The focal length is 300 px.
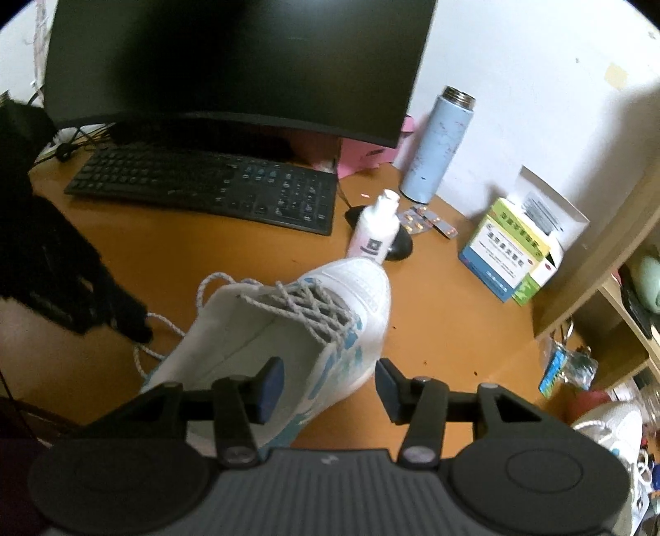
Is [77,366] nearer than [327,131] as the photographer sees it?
Yes

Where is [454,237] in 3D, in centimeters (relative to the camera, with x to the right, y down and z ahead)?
(21.1, -8.9, 48.5)

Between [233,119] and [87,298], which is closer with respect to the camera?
[87,298]

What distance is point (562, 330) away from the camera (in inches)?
15.86

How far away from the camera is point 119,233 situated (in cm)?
33.3

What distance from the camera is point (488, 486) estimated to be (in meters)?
0.044

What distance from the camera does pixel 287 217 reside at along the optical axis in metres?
0.390

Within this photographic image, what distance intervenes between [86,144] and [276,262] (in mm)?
541

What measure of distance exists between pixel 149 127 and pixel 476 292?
64.9cm

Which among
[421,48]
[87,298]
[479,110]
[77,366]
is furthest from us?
[479,110]

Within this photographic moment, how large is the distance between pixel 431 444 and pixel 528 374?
0.374 m

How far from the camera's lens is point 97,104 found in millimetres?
285

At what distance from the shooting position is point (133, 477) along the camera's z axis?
1.67 inches

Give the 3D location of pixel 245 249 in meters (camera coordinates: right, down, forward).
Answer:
(-0.101, -0.050, 0.362)

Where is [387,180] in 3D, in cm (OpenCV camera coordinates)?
(11.2, -21.1, 55.6)

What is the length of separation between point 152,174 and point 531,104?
615mm

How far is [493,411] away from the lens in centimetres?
7.0

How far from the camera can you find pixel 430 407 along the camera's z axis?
0.249 feet

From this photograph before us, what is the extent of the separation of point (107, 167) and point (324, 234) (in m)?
0.375

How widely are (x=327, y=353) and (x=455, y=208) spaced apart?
509 mm

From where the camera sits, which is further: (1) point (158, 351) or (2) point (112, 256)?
(2) point (112, 256)

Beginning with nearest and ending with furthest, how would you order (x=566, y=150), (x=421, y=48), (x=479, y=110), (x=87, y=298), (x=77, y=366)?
(x=87, y=298) → (x=77, y=366) → (x=421, y=48) → (x=566, y=150) → (x=479, y=110)

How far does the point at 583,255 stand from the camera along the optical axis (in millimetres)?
376
